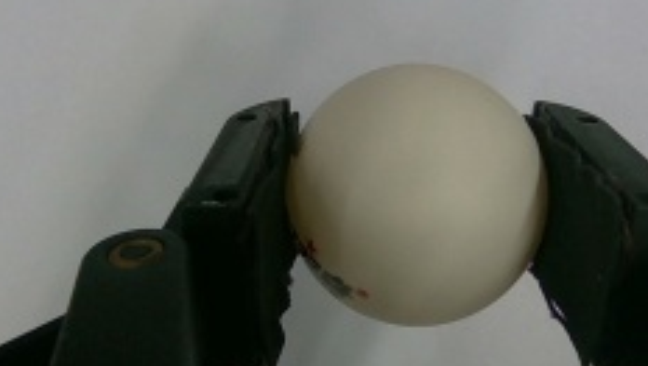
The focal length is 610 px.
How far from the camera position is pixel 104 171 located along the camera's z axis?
0.217 m

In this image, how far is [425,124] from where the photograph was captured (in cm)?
7.4

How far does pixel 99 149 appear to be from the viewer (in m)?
0.218

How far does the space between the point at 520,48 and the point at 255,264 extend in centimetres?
15.6

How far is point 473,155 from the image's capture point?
0.239ft

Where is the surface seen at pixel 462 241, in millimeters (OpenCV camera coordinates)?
(16, 7, 71)

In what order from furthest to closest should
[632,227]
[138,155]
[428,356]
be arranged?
1. [138,155]
2. [428,356]
3. [632,227]

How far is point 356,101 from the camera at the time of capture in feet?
0.261

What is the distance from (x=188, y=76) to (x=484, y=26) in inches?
4.10

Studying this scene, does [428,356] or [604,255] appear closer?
[604,255]

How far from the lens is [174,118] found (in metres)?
0.214

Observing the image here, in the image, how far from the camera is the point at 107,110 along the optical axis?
0.718 ft

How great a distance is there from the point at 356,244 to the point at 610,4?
0.164 meters

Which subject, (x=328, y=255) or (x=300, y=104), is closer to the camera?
(x=328, y=255)

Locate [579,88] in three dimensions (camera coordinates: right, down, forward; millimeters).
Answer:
(84, -31, 192)

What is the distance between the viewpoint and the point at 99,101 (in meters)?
0.220

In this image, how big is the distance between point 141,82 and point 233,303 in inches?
6.50

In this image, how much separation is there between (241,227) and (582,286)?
0.039 m

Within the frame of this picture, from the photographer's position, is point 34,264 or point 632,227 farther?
point 34,264

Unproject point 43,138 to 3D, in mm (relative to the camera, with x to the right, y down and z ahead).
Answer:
(-101, -16, 222)

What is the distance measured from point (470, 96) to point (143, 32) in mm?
169

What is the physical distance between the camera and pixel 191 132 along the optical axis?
0.699 ft

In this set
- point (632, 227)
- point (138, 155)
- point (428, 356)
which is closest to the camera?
point (632, 227)
